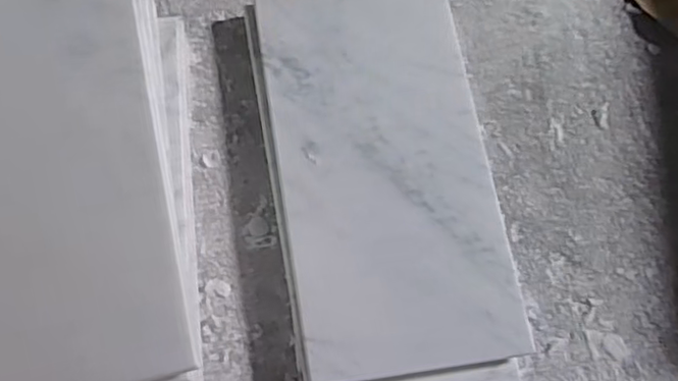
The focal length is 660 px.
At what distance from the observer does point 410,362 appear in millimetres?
438

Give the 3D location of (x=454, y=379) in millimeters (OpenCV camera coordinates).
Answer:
(78, 130, 437)

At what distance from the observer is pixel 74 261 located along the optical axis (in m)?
0.38

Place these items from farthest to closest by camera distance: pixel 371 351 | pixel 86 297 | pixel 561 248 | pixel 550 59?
pixel 550 59 → pixel 561 248 → pixel 371 351 → pixel 86 297

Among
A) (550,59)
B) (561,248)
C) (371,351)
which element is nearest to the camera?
(371,351)

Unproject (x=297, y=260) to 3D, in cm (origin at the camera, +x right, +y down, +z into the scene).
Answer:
(-2.9, 5.0, 45.5)

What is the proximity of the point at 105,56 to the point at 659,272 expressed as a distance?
0.41 metres

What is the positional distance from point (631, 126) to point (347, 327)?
28.7 cm

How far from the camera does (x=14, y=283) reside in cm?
37.3

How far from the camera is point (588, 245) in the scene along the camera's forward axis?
497mm

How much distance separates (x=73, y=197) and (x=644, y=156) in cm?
42.4

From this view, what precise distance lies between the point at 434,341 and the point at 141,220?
20.8cm

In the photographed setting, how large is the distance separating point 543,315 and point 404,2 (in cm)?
26.3

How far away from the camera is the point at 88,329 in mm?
374

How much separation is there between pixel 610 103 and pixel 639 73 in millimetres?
42

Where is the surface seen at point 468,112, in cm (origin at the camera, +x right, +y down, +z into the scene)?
(9.4, -5.4, 49.3)

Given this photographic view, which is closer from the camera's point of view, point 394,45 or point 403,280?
point 403,280

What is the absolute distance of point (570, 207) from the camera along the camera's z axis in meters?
0.51

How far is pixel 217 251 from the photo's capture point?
0.47 m

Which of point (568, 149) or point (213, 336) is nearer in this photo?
point (213, 336)

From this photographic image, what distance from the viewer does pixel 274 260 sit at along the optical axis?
0.46 m

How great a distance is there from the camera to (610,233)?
501mm

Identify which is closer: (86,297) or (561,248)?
(86,297)
